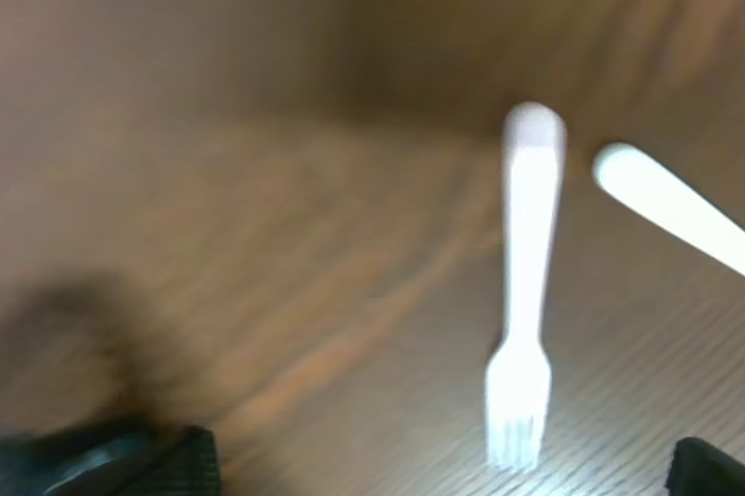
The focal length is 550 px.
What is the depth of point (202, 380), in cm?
27.6
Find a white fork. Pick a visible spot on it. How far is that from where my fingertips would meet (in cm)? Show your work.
Where the fingertips would meet: at (437, 477), depth ≈ 9.5 cm
White fork: at (517, 373), depth ≈ 25.3 cm
Forward = object depth − fingertip depth = 25.3 − 9.5 = 15.8 cm
Right of the fingertips ≈ 3.6 cm
Down from the fingertips ≈ 1.0 cm
Total distance = √(forward² + right² + down²) = √(15.8² + 3.6² + 1.0²) = 16.2 cm
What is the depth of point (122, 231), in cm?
28.1
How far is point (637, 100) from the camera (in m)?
0.243
